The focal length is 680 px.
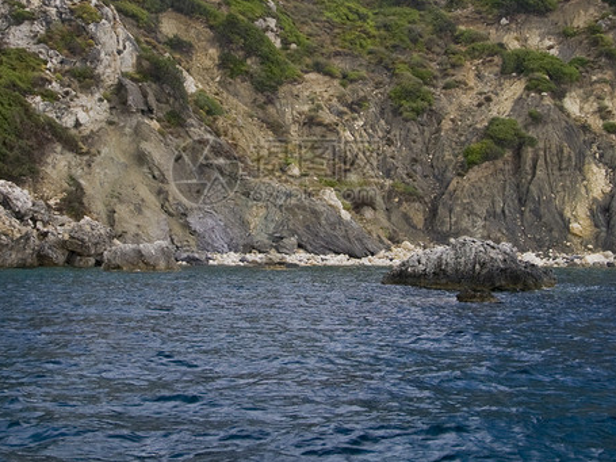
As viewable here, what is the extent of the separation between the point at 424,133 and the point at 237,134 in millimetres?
17816

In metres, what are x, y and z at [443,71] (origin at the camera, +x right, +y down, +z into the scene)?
(13.60, -16.15, 68.20)

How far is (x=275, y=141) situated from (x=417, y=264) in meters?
31.6

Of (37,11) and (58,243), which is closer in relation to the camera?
(58,243)

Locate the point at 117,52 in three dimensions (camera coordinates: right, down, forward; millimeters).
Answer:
(-14426, -13500, 49894)

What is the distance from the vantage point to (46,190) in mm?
40056

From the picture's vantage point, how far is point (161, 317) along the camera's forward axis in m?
17.9

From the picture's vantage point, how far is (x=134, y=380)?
10.9 meters

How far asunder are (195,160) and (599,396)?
1597 inches

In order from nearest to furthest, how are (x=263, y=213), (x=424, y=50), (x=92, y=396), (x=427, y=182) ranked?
(x=92, y=396) → (x=263, y=213) → (x=427, y=182) → (x=424, y=50)

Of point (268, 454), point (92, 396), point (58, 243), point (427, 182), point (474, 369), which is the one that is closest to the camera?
point (268, 454)

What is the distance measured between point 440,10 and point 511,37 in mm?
9348

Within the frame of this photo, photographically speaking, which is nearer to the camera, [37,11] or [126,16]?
[37,11]

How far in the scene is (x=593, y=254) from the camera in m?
50.4

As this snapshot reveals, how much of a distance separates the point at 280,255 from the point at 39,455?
3642 centimetres

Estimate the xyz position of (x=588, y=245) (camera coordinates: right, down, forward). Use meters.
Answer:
(20.70, 0.99, 51.78)

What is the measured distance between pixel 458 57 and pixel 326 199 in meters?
27.1

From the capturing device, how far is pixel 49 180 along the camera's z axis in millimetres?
40535

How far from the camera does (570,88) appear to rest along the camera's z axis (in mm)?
61300

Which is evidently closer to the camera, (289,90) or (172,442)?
(172,442)

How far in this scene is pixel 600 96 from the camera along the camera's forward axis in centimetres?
6076

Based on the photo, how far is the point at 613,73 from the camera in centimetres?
6184

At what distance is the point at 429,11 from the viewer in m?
76.4
